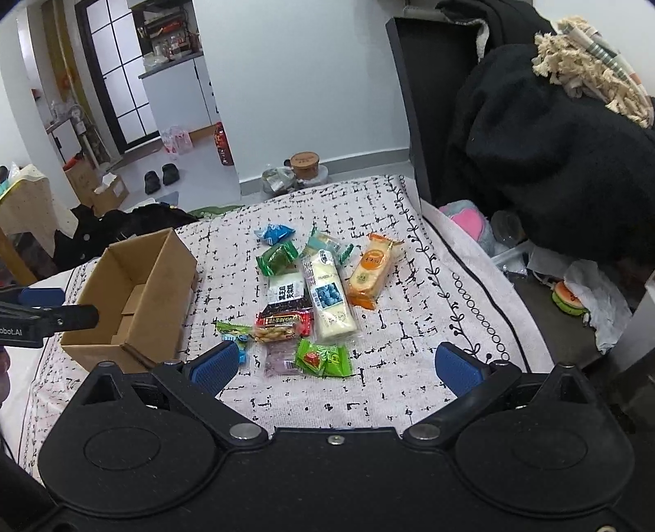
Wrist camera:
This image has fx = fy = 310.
Q1. In the real world, how wide is the green packet located at x=278, y=257? A rough figure will do. Answer in a sentence.
A1. It measures about 37 mm.

Q2. Longest visible extent of the green packet located at x=278, y=257? A rough figure will do. Tell me briefly.
A2. Somewhere around 55 mm.

Q3. Which of these is closer to the viewer: the green packet located at x=278, y=257 or the blue packet located at x=274, y=233? Answer in a sentence.
A3. That's the green packet.

Q4. How long would a straight line from the green packet located at x=278, y=257 to the blue packet located at x=274, y=233 be? A rough figure will do. Tell me briefly.
A4. Estimated: 85 mm.

